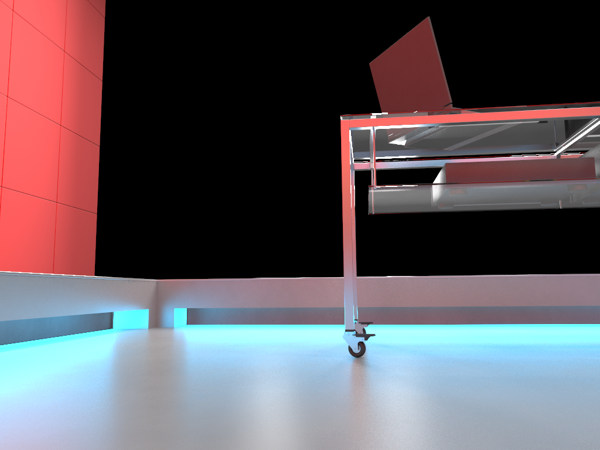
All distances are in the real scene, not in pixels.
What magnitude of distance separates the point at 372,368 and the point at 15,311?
1168mm

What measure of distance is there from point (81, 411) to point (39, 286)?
1.13 meters

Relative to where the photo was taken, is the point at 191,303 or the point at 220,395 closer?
the point at 220,395

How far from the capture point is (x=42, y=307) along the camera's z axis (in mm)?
1802

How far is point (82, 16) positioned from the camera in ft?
11.9

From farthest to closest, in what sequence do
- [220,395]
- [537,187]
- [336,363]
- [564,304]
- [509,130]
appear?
[564,304] > [509,130] > [537,187] > [336,363] > [220,395]

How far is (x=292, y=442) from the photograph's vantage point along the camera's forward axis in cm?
63

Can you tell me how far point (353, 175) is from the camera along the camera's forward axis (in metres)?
2.02

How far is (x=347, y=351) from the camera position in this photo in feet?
5.18

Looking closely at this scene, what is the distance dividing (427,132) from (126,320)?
1.83 m

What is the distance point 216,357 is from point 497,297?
5.36 ft

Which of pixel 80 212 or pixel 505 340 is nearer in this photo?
pixel 505 340

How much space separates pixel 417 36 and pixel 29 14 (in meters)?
2.52

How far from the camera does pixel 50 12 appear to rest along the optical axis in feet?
10.7

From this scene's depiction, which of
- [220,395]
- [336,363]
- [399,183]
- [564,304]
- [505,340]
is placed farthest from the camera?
[399,183]

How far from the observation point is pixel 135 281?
8.29 feet

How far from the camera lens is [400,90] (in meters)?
1.70

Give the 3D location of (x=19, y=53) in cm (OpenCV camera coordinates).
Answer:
(-159, -97, 294)

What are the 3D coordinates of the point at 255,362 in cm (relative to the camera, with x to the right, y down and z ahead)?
(-12, 36, 135)

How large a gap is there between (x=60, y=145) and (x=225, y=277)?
4.47 feet

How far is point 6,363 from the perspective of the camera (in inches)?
54.0

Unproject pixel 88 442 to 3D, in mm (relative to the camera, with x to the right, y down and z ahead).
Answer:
(-259, 266, 635)

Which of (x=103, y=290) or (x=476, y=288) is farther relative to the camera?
(x=476, y=288)
